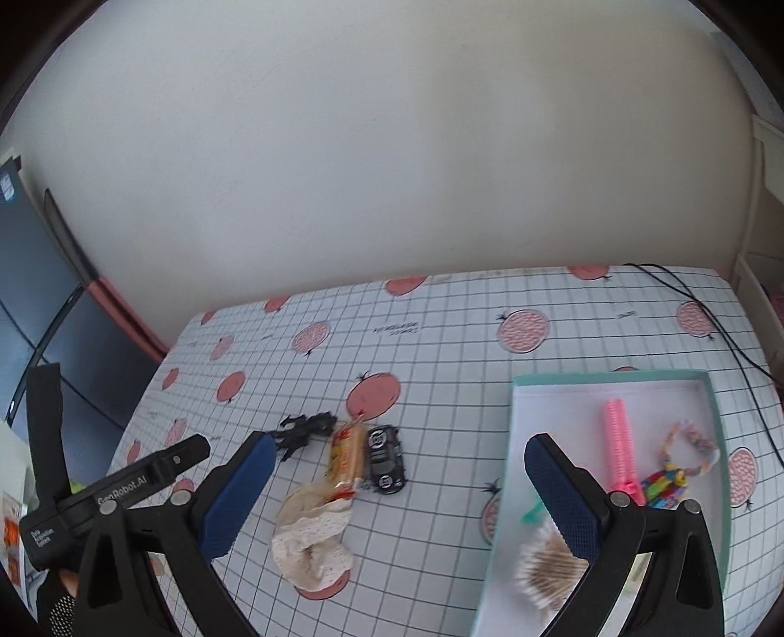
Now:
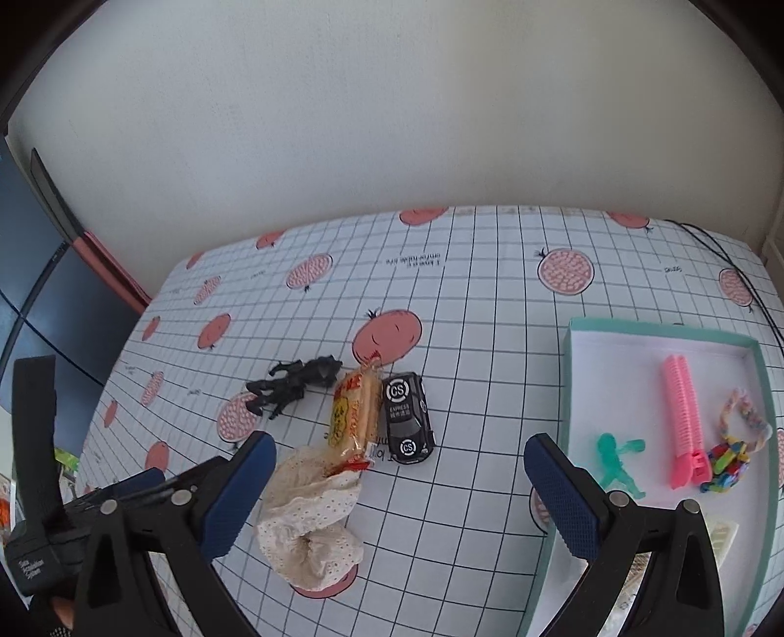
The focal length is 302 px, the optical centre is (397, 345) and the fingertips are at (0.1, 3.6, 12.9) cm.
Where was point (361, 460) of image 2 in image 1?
[349, 490]
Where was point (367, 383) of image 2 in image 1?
[355, 433]
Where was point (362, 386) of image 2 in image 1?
[351, 436]
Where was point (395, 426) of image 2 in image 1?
[376, 466]
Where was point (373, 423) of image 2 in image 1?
[359, 464]
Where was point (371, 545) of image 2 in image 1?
[359, 555]
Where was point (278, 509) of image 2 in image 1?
[287, 526]
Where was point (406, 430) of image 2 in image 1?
[384, 468]
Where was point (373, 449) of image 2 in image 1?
[360, 483]
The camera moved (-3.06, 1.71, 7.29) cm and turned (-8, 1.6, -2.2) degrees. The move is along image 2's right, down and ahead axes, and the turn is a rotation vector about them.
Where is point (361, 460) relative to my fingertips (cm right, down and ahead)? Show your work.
In image 1: (349, 490)
Lens distortion: too large to triangulate
Depth by eye ≈ 19.3 cm
Right of the camera ≈ -2.4 cm
Down from the camera ≈ 7.8 cm
Offset = (right, down, depth) - fingertips = (-2.4, 7.8, 19.3) - (0.1, 3.6, 12.9) = (-2.5, 4.2, 6.4) cm
Between the fingers? no
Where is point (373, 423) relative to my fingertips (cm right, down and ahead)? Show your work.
In image 1: (359, 464)
Lens distortion: too large to triangulate
Depth by eye ≈ 21.5 cm
Right of the camera ≈ -1.8 cm
Down from the camera ≈ 5.7 cm
Offset = (right, down, depth) - fingertips = (-1.8, 5.7, 21.5) - (0.1, 3.6, 12.9) = (-1.9, 2.1, 8.6) cm
Between the fingers? no
